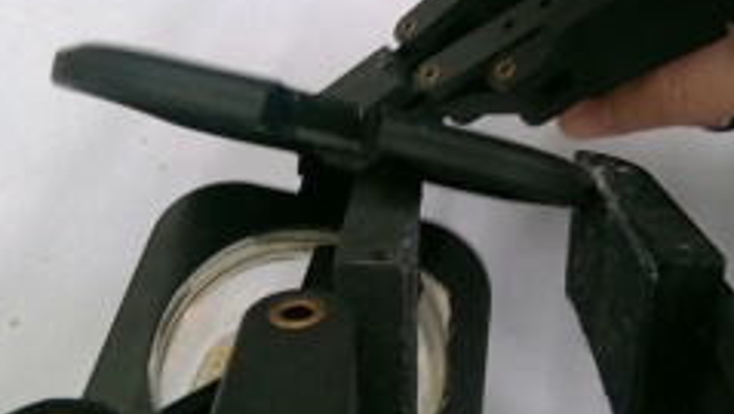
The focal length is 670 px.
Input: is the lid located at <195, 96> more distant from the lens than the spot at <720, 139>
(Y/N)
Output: N.
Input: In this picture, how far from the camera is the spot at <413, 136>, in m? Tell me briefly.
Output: In this image, the depth of the spot at <413, 136> is roughly 0.098 m.
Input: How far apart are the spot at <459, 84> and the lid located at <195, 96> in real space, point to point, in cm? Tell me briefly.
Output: From the spot at <459, 84> to the lid located at <195, 96> it is 7.5 cm.
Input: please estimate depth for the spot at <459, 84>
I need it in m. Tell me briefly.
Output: From the viewpoint of this photo, the spot at <459, 84> is 0.163 m away.
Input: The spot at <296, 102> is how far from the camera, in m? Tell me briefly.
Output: The spot at <296, 102> lies at roughly 0.097 m from the camera.
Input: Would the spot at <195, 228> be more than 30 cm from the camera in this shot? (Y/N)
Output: N.
